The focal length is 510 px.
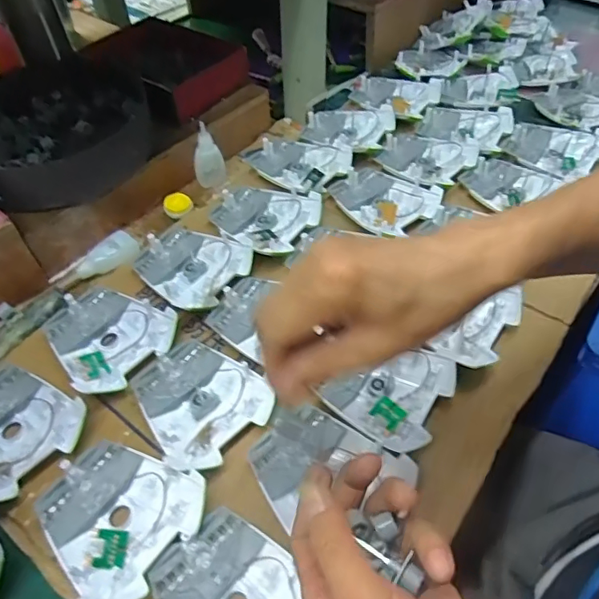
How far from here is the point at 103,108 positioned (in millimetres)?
584

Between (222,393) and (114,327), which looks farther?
(114,327)

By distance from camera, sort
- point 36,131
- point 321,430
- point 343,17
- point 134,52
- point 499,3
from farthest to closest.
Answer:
point 499,3 > point 343,17 > point 134,52 > point 36,131 > point 321,430

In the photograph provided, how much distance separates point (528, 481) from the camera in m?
0.505

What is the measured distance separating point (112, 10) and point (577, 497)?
36.96 inches

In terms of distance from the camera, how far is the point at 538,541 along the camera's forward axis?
47.5 centimetres

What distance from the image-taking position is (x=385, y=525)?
0.952ft

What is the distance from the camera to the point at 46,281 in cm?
51.4

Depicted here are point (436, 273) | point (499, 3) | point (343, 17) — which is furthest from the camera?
point (499, 3)

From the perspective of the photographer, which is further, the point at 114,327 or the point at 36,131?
the point at 36,131

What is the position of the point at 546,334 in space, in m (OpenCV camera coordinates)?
(0.227, 0.032, 0.465)

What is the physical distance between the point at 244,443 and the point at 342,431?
3.04 inches

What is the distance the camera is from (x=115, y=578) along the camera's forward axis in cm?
33.1

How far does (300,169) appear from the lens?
601 millimetres

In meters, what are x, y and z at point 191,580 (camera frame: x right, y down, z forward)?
(-0.072, 0.188, 0.336)

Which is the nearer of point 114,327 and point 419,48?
point 114,327

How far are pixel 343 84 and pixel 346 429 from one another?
56.2 centimetres

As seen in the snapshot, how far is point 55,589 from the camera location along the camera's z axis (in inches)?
13.72

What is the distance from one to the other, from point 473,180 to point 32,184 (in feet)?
1.540

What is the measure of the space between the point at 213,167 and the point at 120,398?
293mm

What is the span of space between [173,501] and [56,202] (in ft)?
1.030

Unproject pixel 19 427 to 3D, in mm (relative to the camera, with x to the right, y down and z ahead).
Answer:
(-229, 105, 412)

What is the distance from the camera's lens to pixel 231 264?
20.09 inches
